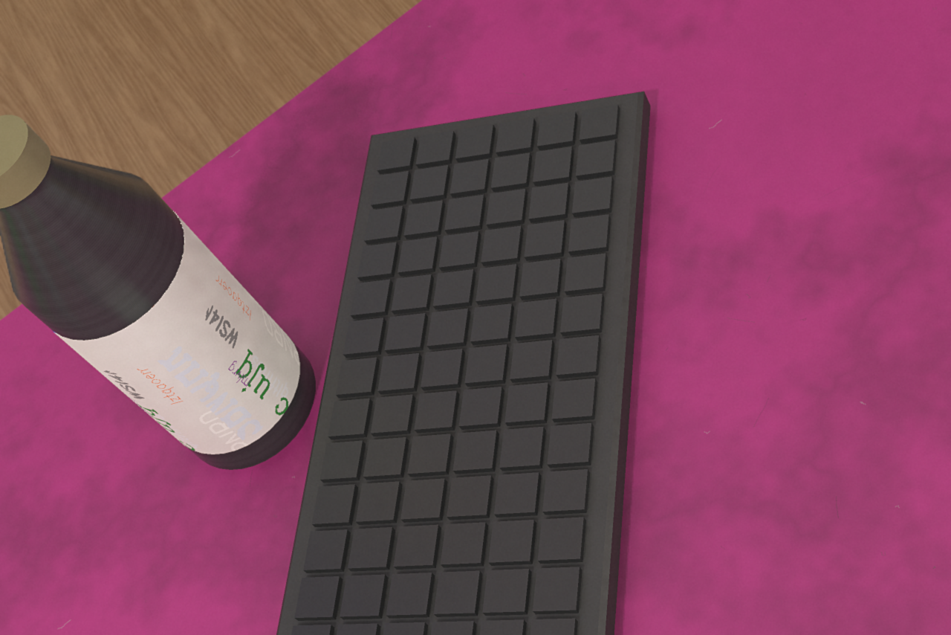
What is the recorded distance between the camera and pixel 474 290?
24.02 inches

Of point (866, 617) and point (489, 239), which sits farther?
point (489, 239)

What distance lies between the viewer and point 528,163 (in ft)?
2.073

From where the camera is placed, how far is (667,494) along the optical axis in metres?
0.544

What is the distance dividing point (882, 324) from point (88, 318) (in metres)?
0.288

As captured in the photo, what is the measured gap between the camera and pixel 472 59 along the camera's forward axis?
2.304 feet

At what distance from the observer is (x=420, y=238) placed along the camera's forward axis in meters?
0.636

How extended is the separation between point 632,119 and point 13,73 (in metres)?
1.990

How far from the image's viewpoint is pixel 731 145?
2.027 ft

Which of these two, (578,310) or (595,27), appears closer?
(578,310)

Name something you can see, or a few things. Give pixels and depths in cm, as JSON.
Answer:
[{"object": "bottle", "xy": [148, 304], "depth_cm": 53.7}]

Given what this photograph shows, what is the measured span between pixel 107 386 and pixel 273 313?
0.281ft

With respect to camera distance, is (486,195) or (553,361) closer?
(553,361)

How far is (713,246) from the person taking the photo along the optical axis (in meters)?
0.594

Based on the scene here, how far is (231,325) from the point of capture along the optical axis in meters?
0.574

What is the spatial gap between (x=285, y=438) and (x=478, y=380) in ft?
0.303

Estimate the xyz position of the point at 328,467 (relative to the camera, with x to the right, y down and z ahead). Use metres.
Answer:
(-0.058, 0.059, 0.587)

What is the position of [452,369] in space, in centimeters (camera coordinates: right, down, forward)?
(-0.9, 2.1, 58.9)
